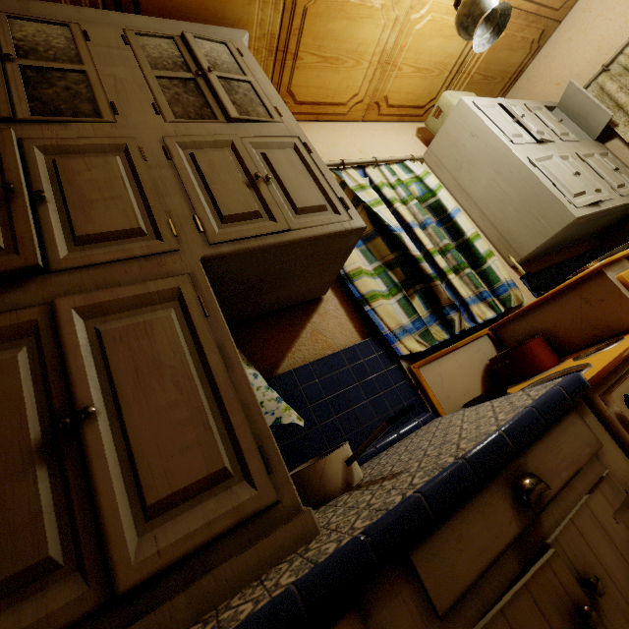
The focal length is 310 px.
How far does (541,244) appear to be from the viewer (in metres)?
1.98

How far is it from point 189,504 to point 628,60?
375 centimetres

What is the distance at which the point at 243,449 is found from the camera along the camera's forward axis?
676 millimetres

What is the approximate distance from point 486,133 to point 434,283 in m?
1.21

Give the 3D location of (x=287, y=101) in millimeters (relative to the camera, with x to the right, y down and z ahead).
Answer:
(-180, -1418, 2096)

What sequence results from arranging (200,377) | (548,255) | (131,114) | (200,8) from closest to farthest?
1. (200,377)
2. (131,114)
3. (200,8)
4. (548,255)

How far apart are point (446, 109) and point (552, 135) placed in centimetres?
79

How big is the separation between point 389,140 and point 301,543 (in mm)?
2730

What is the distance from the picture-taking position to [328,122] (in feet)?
7.81

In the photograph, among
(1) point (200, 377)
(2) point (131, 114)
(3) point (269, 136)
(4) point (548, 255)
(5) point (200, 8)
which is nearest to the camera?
(1) point (200, 377)

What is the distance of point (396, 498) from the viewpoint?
0.61m

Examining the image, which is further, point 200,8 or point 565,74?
point 565,74

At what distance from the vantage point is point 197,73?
128 centimetres

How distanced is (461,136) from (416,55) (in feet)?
2.18

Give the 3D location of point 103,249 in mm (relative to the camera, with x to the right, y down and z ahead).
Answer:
(-546, -169, 814)

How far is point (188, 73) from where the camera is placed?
129cm

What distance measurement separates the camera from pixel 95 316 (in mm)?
720

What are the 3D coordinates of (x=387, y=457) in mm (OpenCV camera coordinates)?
(249, 486, 1068)

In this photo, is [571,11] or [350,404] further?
[571,11]

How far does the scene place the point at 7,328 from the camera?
25.9 inches

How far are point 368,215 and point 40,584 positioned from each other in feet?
5.92

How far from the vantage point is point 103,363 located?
2.23 feet

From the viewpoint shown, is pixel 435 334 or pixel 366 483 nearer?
pixel 366 483
